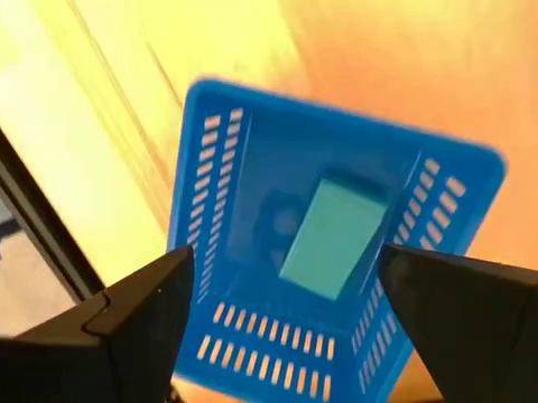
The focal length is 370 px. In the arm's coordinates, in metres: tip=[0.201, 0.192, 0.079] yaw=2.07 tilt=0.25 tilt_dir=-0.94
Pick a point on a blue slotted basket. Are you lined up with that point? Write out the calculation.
Blue slotted basket: pixel (226, 225)
Spot straight below the gripper: (318, 181)
Gap right in the image ~ -0.051 m
Gap up in the image ~ -0.035 m
Image right, in the arm's axes = (cos(yaw), sin(yaw)) = (cos(2.07), sin(2.07)) = (-0.479, 0.878)
Image up, in the arm's axes = (-sin(yaw), cos(yaw)) = (-0.878, -0.479)
Move = gap right * image right + gap up * image up = -0.051 * (-0.479, 0.878) + (-0.035) * (-0.878, -0.479) = (0.055, -0.028) m
Goal = tip + move = (0.201, 0.192) + (0.055, -0.028) = (0.256, 0.164) m
Length of the move = sqrt(0.055**2 + (-0.028)**2) = 0.062 m
Lined up (within 0.02 m)? 0.062 >= 0.02, so no
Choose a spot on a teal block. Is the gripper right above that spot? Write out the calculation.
Teal block: pixel (332, 237)
Spot straight below the gripper: (318, 181)
Gap right in the image ~ 0.009 m
Gap up in the image ~ -0.028 m
Image right, in the arm's axes = (cos(yaw), sin(yaw)) = (cos(2.07), sin(2.07)) = (-0.479, 0.878)
Image up, in the arm's axes = (-sin(yaw), cos(yaw)) = (-0.878, -0.479)
Move = gap right * image right + gap up * image up = 0.009 * (-0.479, 0.878) + (-0.028) * (-0.878, -0.479) = (0.020, 0.021) m
Goal = tip + move = (0.201, 0.192) + (0.020, 0.021) = (0.221, 0.213) m
Length of the move = sqrt(0.020**2 + 0.021**2) = 0.029 m
Lined up (within 0.02 m)? 0.029 >= 0.02, so no
